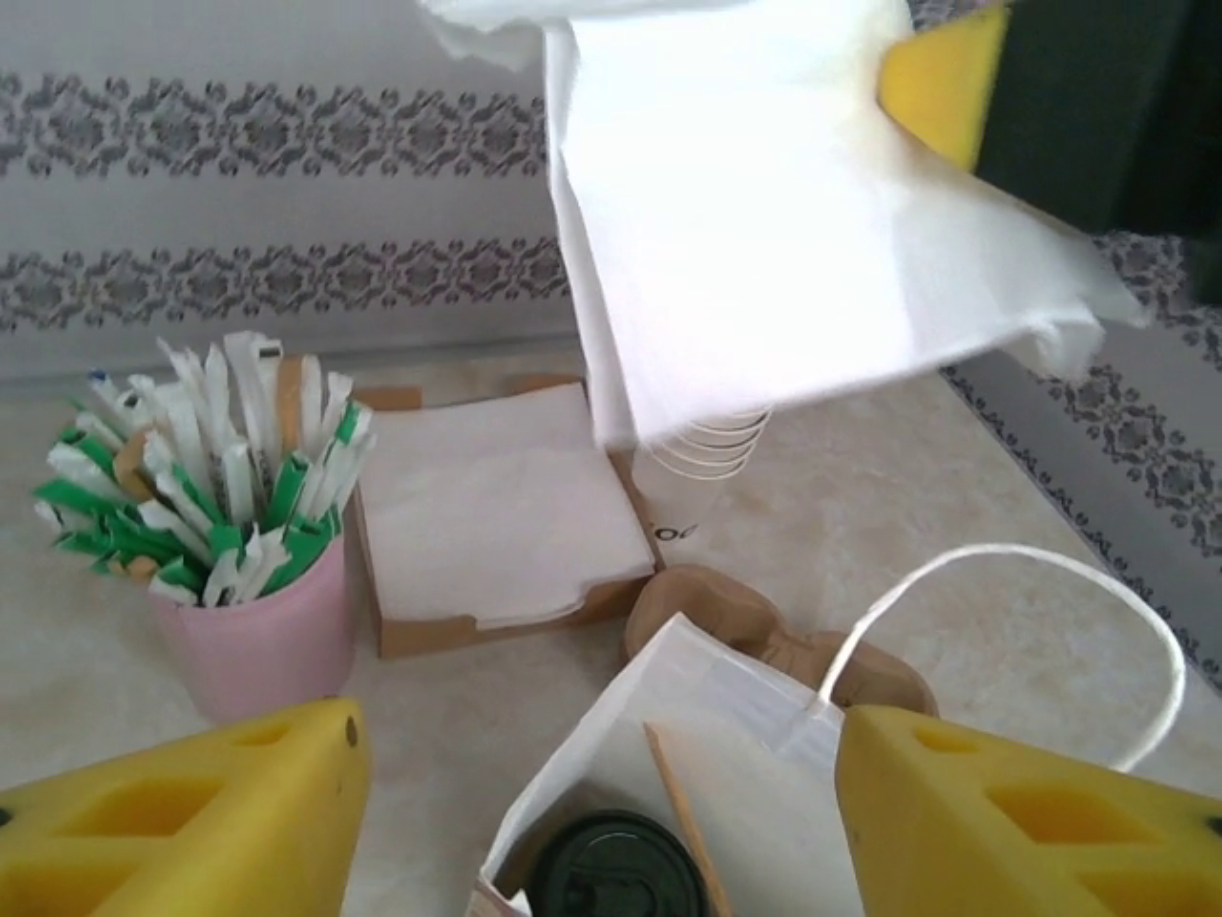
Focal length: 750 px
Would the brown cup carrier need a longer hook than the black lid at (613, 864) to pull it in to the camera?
yes
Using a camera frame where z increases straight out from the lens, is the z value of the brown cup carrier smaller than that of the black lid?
no
